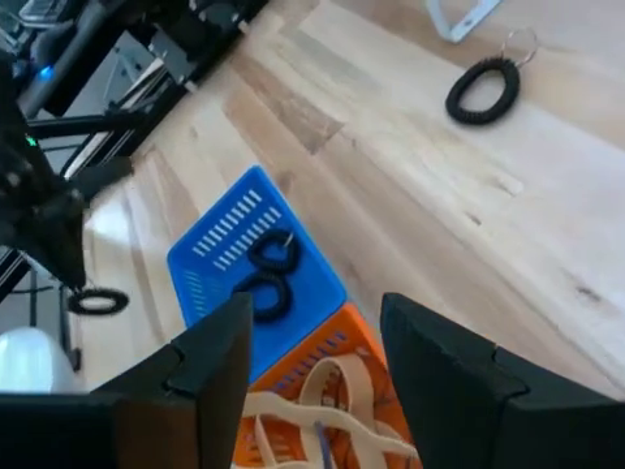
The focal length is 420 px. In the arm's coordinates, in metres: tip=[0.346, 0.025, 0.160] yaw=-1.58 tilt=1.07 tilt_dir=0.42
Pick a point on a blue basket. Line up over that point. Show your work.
Blue basket: at (208, 265)
Going straight down, the gripper lands at: (492, 411)
Offset right in the image ≈ -0.197 m
Offset up in the image ≈ 0.138 m
Image right, in the arm's axes = (cos(yaw), sin(yaw)) = (cos(-1.58), sin(-1.58)) = (-0.009, -1.000)
Image up, in the arm's axes = (-sin(yaw), cos(yaw)) = (1.000, -0.009)
Move = offset right × image right + offset up × image up = -0.197 × (-0.009, -1.000) + 0.138 × (1.000, -0.009) = (0.140, 0.196) m
New position = tip + move = (0.346, 0.025) + (0.140, 0.196) = (0.486, 0.221) m
Distance to move = √(0.140² + 0.196²) = 0.241 m
Lined up before moving (within 0.02 m)? 0.241 ≥ 0.02, so no
